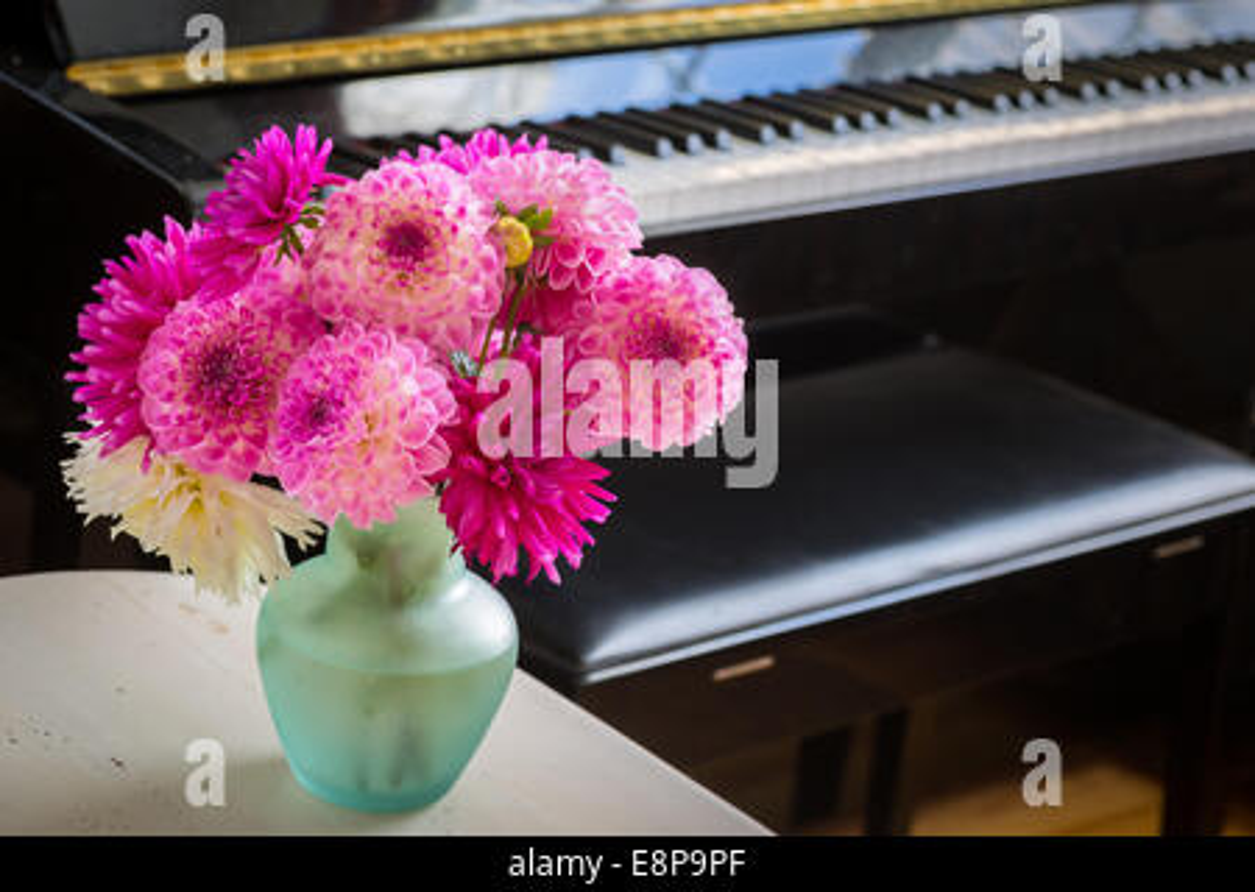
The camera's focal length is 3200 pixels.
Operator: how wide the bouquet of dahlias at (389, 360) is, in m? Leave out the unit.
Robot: 0.297
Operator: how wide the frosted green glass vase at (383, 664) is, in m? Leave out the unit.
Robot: 0.120
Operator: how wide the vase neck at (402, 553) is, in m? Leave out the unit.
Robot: 0.066
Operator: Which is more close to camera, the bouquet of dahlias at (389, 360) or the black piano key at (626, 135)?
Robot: bouquet of dahlias
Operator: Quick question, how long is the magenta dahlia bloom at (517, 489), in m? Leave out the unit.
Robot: 0.101
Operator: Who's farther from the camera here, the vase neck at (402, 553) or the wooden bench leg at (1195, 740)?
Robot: wooden bench leg
